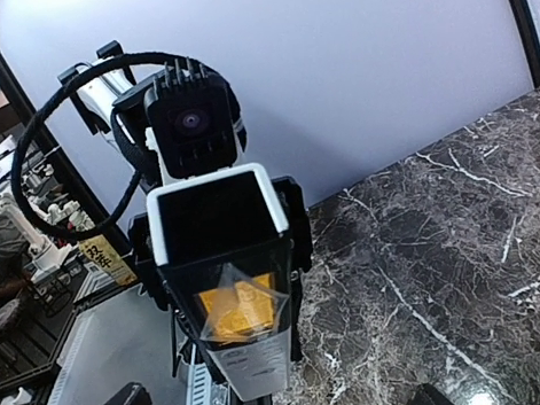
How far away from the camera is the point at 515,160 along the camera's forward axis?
0.55 metres

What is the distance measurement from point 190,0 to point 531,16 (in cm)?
70.8

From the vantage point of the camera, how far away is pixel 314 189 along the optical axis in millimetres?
798

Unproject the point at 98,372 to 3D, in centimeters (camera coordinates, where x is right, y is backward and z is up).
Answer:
(-32.5, -64.5, -31.7)

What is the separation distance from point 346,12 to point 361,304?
1.715 feet

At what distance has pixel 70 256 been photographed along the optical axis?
127.9cm

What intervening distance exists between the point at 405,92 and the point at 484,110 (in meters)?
0.20

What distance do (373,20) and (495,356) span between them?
24.15 inches

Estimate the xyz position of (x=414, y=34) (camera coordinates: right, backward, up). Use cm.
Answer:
(28.4, -69.4, 33.2)

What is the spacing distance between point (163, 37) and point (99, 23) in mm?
131

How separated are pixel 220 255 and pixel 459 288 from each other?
42.2 centimetres

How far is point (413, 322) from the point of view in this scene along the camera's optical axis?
1.372 ft

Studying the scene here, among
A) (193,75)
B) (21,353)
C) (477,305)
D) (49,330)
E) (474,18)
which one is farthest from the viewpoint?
(49,330)

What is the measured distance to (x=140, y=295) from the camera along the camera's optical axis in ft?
2.70

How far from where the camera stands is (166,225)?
0.290 feet

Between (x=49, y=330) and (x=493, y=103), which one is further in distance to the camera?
(x=49, y=330)

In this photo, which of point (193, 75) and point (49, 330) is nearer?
point (193, 75)

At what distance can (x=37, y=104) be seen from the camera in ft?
2.26

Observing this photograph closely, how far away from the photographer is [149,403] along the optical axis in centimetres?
9.5

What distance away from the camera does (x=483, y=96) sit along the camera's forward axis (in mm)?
749

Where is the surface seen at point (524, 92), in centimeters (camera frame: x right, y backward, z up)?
(58.5, -75.1, 25.6)

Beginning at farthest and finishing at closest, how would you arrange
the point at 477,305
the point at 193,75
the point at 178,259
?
the point at 477,305
the point at 193,75
the point at 178,259
